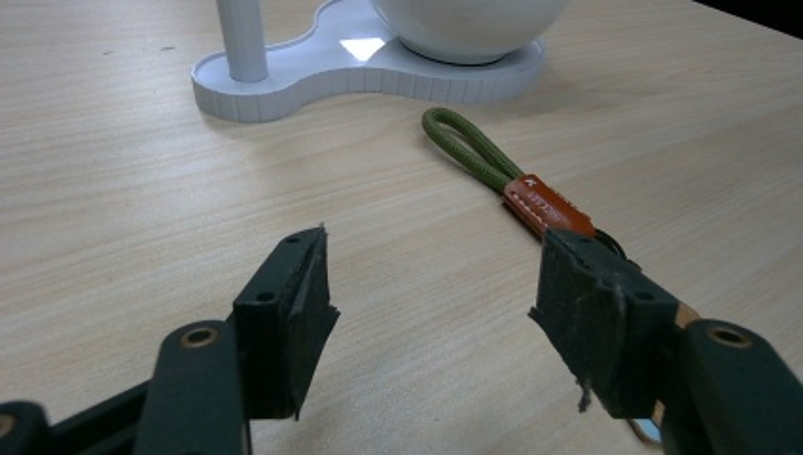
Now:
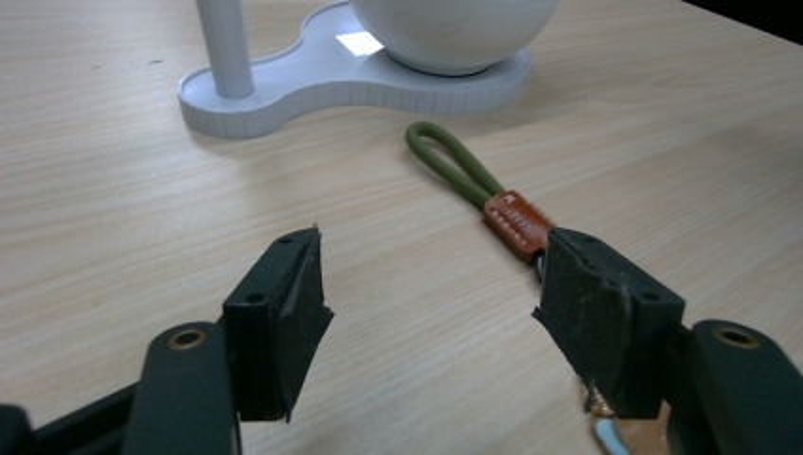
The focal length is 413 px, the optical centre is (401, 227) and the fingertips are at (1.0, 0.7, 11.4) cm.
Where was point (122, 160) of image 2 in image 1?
[134, 141]
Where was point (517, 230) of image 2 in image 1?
[539, 213]
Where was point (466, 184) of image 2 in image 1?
[485, 169]
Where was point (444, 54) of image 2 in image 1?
[459, 41]
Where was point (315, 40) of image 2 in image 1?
[328, 28]
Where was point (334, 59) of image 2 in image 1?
[347, 47]
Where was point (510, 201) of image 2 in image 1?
[531, 185]
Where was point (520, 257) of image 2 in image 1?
[542, 240]
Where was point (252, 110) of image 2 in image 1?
[267, 93]
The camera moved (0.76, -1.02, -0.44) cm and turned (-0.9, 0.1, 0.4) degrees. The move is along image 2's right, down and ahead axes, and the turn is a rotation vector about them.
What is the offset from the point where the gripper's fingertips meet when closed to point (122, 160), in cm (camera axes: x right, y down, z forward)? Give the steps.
In image 1: (134, 141)
Lens distortion: small
Corrected for the turn = (134, 141) rotated by (0.9, -0.1, -0.4) degrees = (131, 136)
Disparity in y = 136 - 160 = -24 px
Pixels from centre = 136 - 227 = -91 px
Depth = (focal length * move down - pixels from centre * move ahead) / disparity = (413 * (-1.02) - (-91) * (-0.44)) / (-24) = (-421.26 - 40.04) / (-24) = -461.3 / (-24) = 19.2 cm
Right of the camera: about -13.2 cm
Down from the camera: about -3.2 cm
From the fingertips = (right, down, depth) - fingertips = (-13.2, -3.2, 19.2) - (1.0, 0.7, 11.4) = (-14.2, -3.9, 7.8) cm
Between the fingers? no
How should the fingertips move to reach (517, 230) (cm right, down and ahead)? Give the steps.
In image 1: (539, 213)
Lens distortion: small
Corrected for the turn = (539, 213) rotated by (0.9, -0.1, -0.4) degrees = (538, 206)
Disparity in y = 206 - 230 = -24 px
Pixels from centre = 206 - 227 = -21 px
Depth = (focal length * move down - pixels from centre * move ahead) / disparity = (413 * (-1.02) - (-21) * (-0.44)) / (-24) = (-421.26 - 9.24) / (-24) = -430.5 / (-24) = 17.9 cm
Right of the camera = (x - centre x) * depth / focal length = (517 - 401) * 17.9 / 413 = 5.0 cm
Down from the camera = (y - centre y) * depth / focal length = (230 - 227) * 17.9 / 413 = 0.1 cm
From the fingertips = (right, down, depth) - fingertips = (5.0, 0.1, 17.9) - (1.0, 0.7, 11.4) = (4.0, -0.6, 6.5) cm
Between the fingers? no
